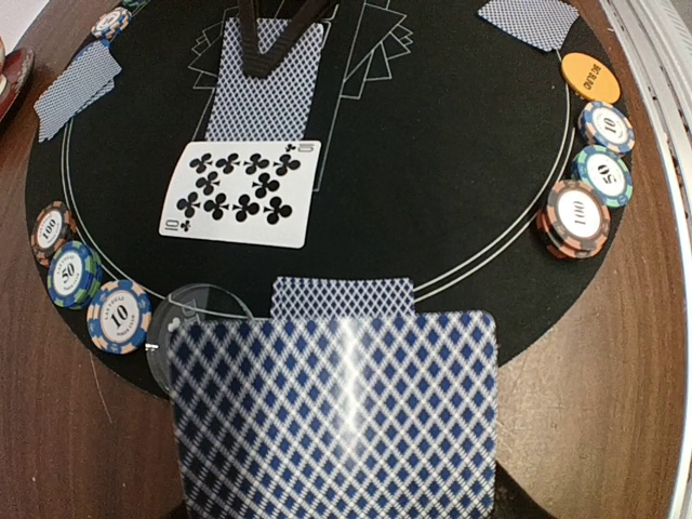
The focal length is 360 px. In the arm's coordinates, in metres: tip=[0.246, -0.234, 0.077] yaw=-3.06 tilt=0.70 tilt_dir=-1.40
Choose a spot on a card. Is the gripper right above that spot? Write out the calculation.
Card: pixel (234, 191)
Spot straight below the gripper: (359, 458)
Error right in the image ~ -0.072 m
Error up in the image ~ 0.115 m
Image right, in the arm's axes = (cos(yaw), sin(yaw)) = (cos(-3.06), sin(-3.06)) = (-0.997, -0.082)
Image up, in the arm's axes = (-sin(yaw), cos(yaw)) = (0.082, -0.997)
Move = error right * image right + error up * image up = -0.072 * (-0.997, -0.082) + 0.115 * (0.082, -0.997) = (0.081, -0.109) m
Target = tip + move = (0.246, -0.234) + (0.081, -0.109) = (0.327, -0.343) m
Length of the move = sqrt(0.081**2 + (-0.109)**2) = 0.136 m
Lined up (within 0.02 m)? 0.136 >= 0.02, so no
